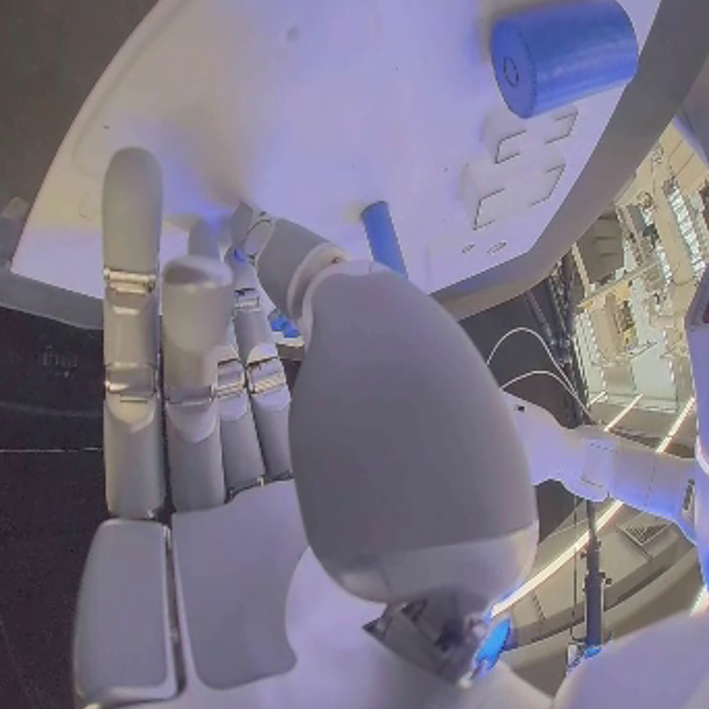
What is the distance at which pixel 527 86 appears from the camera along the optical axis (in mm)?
70

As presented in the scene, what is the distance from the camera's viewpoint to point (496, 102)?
0.350ft

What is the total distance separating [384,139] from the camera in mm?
116

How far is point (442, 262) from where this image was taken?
27.9 cm

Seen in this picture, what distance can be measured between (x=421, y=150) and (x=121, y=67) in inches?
5.35

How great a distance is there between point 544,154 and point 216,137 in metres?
0.18

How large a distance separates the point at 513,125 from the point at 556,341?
782 millimetres

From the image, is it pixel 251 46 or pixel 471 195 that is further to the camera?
pixel 471 195

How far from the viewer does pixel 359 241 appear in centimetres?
19.2

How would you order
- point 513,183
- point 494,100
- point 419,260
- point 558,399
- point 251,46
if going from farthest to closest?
point 558,399
point 419,260
point 513,183
point 494,100
point 251,46

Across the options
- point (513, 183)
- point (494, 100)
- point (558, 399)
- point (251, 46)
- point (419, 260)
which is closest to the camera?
point (251, 46)

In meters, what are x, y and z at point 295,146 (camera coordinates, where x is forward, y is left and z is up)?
(0.104, 0.024, 0.071)

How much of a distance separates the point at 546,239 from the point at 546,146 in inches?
10.47

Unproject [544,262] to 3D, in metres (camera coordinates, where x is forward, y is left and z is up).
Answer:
(0.469, -0.372, 0.130)

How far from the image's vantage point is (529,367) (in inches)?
28.69

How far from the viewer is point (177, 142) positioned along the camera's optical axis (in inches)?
3.18

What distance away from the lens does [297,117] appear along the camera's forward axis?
0.300ft

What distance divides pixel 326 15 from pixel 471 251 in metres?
0.25

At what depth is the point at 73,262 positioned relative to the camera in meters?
0.11

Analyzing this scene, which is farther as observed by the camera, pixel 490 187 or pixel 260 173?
pixel 490 187

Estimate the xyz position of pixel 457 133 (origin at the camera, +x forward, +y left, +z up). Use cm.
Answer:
(12.2, -5.6, 8.9)

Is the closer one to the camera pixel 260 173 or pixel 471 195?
pixel 260 173
